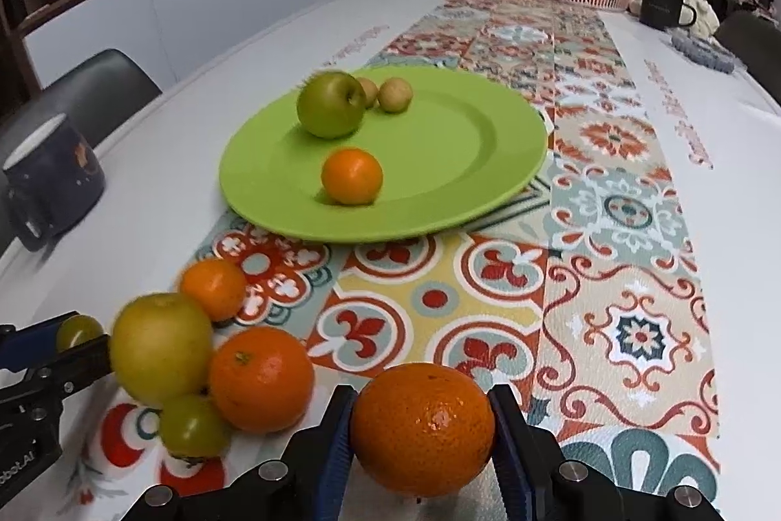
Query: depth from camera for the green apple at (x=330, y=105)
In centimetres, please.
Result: It's 24 centimetres away.
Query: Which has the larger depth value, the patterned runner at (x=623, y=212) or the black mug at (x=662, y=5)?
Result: That's the black mug.
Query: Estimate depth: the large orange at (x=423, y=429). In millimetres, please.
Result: Depth: 94 millimetres.
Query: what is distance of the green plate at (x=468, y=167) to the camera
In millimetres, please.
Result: 238 millimetres or so.
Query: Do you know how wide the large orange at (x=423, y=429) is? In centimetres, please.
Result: I'd say 4 centimetres.
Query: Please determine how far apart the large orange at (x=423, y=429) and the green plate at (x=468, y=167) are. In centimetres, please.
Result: Straight line: 18 centimetres.
